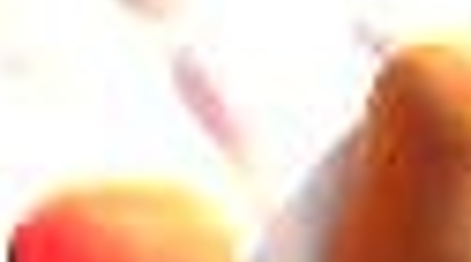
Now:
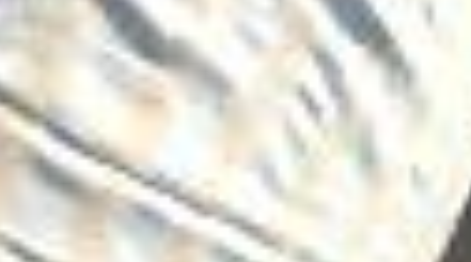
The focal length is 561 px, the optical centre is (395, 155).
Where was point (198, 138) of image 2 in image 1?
out of view
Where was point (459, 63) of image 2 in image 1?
out of view
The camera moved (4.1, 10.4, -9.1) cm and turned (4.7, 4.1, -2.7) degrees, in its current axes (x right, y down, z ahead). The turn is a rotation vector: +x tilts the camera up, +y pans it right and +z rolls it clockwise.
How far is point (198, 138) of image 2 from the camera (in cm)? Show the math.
Same point in image 1: out of view, so can't triangulate
Depth by eye ≈ 34.7 cm
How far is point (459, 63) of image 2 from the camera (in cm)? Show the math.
Same point in image 1: out of view, so can't triangulate
Depth by eye ≈ 47.1 cm
